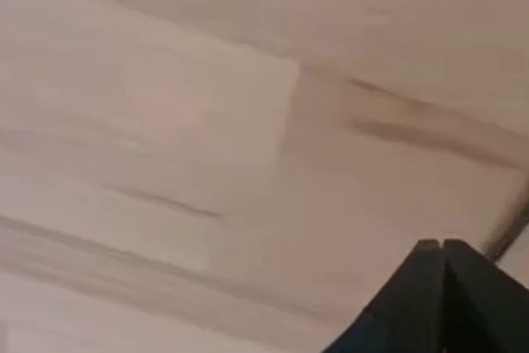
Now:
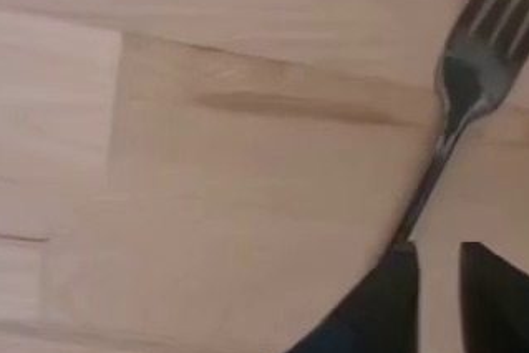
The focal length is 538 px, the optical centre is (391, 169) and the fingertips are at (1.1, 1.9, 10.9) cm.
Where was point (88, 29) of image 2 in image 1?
[274, 58]
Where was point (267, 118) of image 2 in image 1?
[404, 146]
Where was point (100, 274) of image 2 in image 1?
[255, 245]
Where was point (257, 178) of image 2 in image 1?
[388, 191]
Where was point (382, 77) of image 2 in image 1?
[502, 125]
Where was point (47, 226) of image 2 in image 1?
[220, 204]
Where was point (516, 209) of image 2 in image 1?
out of view
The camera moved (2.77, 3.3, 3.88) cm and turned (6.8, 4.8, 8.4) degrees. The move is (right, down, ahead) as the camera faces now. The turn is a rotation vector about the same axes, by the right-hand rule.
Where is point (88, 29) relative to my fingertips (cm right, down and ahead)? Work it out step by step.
Match in image 1: (274, 58)
Lens distortion: small
With the camera's turn undone = (274, 58) rotated by (-6.8, -4.8, -8.4) degrees = (218, 143)
Shift in x = 218 - 88 = 130 px
Pixels from centre = 218 - 391 = -173 px
Depth = (focal length · move right - pixels from centre · move ahead) / shift = (538 · 2.77 - (-173) · 3.88) / 130 = (1490.26 - (-671.24)) / 130 = 2161.5 / 130 = 16.6 cm
Right of the camera = (x - centre x) · depth / focal length = (88 - 391) · 16.6 / 538 = -9.3 cm
Down from the camera = (y - centre y) · depth / focal length = (29 - 169) · 16.6 / 538 = -4.3 cm
Offset = (right, down, depth) - fingertips = (-9.3, -4.3, 16.6) - (1.1, 1.9, 10.9) = (-10.4, -6.2, 5.7) cm
Between the fingers? no
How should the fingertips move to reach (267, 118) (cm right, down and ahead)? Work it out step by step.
Match in image 1: (404, 146)
Lens distortion: small
With the camera's turn undone = (404, 146) rotated by (-6.8, -4.8, -8.4) degrees = (360, 211)
Shift in x = 360 - 267 = 93 px
Pixels from centre = 360 - 391 = -31 px
Depth = (focal length · move right - pixels from centre · move ahead) / shift = (538 · 2.77 - (-31) · 3.88) / 93 = (1490.26 - (-120.28)) / 93 = 1610.54 / 93 = 17.3 cm
Right of the camera = (x - centre x) · depth / focal length = (267 - 391) · 17.3 / 538 = -4.0 cm
Down from the camera = (y - centre y) · depth / focal length = (118 - 169) · 17.3 / 538 = -1.6 cm
Offset = (right, down, depth) - fingertips = (-4.0, -1.6, 17.3) - (1.1, 1.9, 10.9) = (-5.1, -3.5, 6.4) cm
Between the fingers? no
